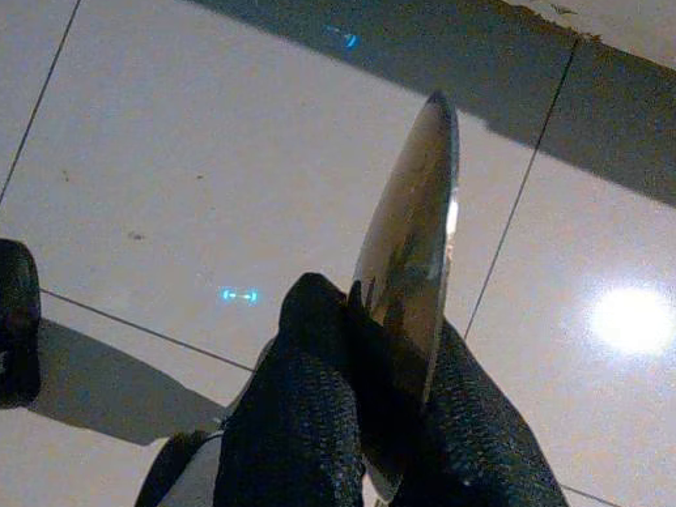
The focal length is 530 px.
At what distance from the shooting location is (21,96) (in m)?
0.586

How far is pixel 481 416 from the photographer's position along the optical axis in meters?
0.063

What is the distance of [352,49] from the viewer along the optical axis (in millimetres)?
611

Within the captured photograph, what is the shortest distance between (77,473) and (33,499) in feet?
0.199

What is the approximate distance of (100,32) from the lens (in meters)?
0.589

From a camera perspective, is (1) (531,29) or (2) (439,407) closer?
(2) (439,407)

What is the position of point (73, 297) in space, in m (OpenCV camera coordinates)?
(-0.307, 0.051, 0.597)

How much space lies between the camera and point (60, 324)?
60.0 cm

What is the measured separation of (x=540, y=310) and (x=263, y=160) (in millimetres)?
362

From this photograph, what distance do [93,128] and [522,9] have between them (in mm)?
512

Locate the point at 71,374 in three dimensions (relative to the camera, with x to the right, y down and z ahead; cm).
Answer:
(-31.4, 14.2, 60.2)

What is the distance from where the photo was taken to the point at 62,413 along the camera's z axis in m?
0.600

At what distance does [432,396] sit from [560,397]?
611 millimetres

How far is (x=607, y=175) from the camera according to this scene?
2.055ft

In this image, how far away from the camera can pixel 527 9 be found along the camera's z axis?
61.6 centimetres

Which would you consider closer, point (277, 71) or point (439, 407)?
point (439, 407)

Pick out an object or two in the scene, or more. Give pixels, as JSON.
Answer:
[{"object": "metal spoon", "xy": [409, 267]}]
